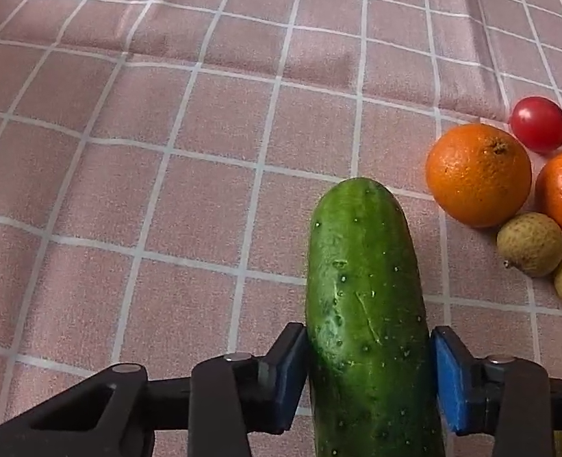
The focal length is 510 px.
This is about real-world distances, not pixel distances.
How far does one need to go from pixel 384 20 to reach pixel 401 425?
22.0cm

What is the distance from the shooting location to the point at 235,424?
80mm

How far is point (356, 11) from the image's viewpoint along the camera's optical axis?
26.3 centimetres

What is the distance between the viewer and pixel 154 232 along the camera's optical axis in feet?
0.605

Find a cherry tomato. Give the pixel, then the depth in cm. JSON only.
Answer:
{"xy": [540, 122], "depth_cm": 21.3}

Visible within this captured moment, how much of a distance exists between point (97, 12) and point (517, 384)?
25.3 cm

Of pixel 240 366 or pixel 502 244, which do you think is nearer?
pixel 240 366

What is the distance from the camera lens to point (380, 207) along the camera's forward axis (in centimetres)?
15.6

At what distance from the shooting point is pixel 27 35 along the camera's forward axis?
0.225 m

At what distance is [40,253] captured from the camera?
0.573ft

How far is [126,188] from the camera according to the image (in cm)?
19.2

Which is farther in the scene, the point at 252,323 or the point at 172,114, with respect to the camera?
the point at 172,114

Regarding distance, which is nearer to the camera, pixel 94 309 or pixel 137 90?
pixel 94 309

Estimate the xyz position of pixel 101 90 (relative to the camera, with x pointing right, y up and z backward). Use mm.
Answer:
(-82, 60, -214)

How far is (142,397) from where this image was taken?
0.092 m

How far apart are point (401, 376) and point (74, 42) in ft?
0.696

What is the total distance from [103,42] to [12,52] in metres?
0.048

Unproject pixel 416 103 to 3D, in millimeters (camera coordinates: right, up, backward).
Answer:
(64, 60, -232)
